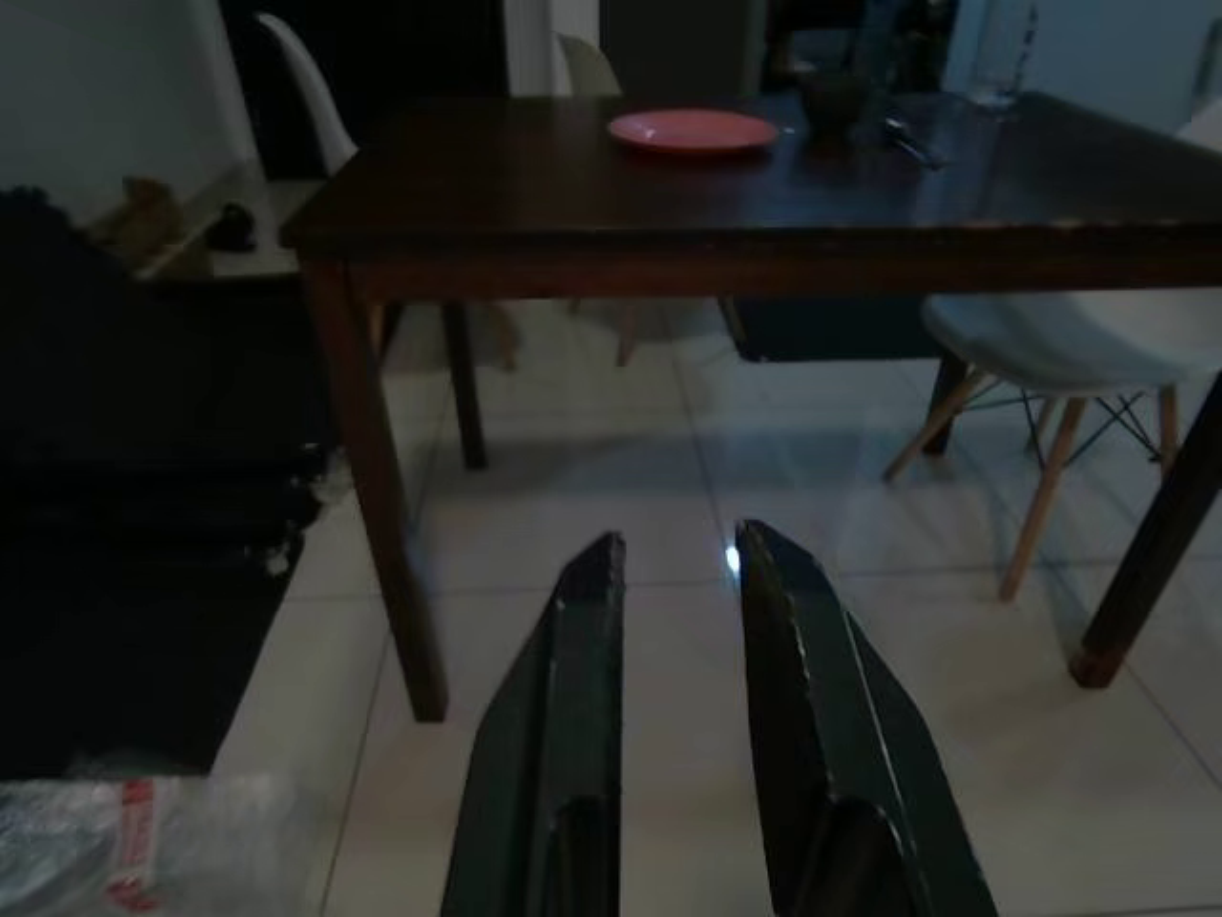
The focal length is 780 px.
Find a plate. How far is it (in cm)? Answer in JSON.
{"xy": [676, 128], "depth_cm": 97.4}
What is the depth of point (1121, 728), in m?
1.02
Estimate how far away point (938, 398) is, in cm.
142.8
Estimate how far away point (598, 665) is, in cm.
7.8
